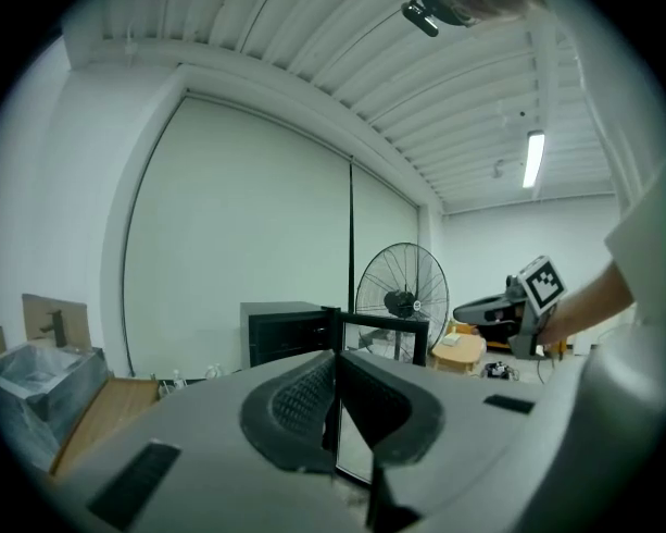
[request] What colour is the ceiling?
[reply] The ceiling is white.
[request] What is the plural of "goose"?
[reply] Geese
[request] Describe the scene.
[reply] A fisheye view shows a white room with large pale panels along one wall and a ribbed ceiling. Dark gripper fingers are in the foreground above a grey surface, with a big round fan behind them. On the right, an arm reaches in with a handheld device bearing a black and white marker.
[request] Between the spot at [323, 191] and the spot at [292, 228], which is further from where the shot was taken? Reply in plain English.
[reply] Farther: the spot at [323, 191]
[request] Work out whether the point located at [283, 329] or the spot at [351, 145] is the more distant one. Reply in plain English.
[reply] Farther: the spot at [351, 145]
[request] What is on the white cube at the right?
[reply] A black and white square marker
